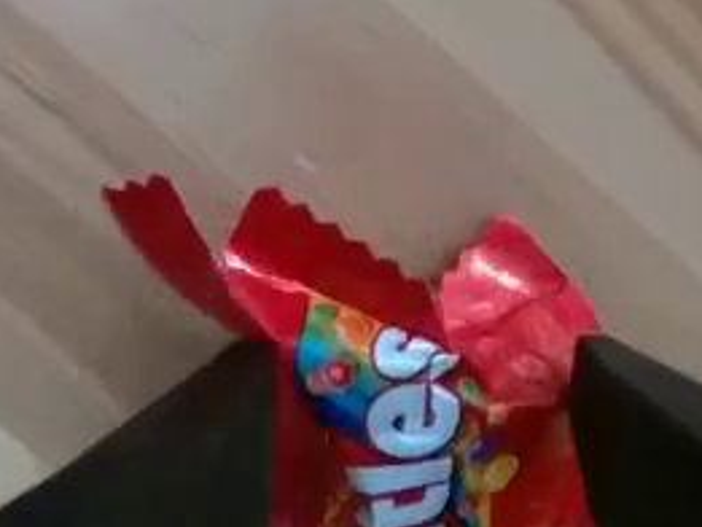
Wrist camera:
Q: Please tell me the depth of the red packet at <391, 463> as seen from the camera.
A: about 10.0 cm
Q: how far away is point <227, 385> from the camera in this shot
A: about 8.9 cm
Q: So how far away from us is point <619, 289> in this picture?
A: about 12.3 cm
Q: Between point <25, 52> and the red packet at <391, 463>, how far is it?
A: about 7.8 cm
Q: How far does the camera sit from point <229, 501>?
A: about 8.1 cm
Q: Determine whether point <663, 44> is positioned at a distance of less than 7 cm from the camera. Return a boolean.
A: false
